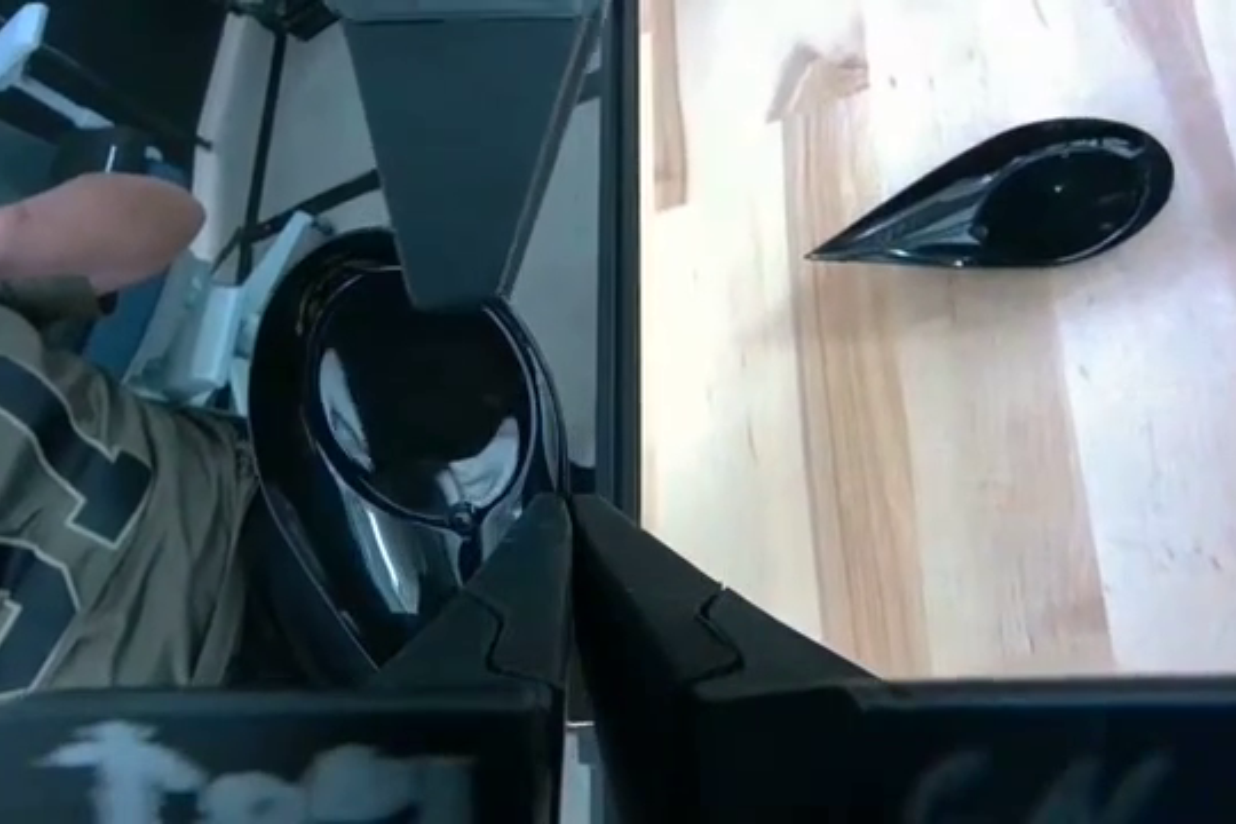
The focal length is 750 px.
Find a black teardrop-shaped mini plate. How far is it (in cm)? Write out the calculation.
Position in the image: (1054, 191)
Edges: (991, 140), (991, 266)
Apparent size = 266 - 140 = 126 px
Physical size ≈ 4.0 cm
Distance from the camera = focal length * physical size / apparent size = 750 * 4.0 / 126 = 23.8 cm
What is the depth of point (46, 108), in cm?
141.0
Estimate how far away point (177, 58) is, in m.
2.295
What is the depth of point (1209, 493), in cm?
19.2
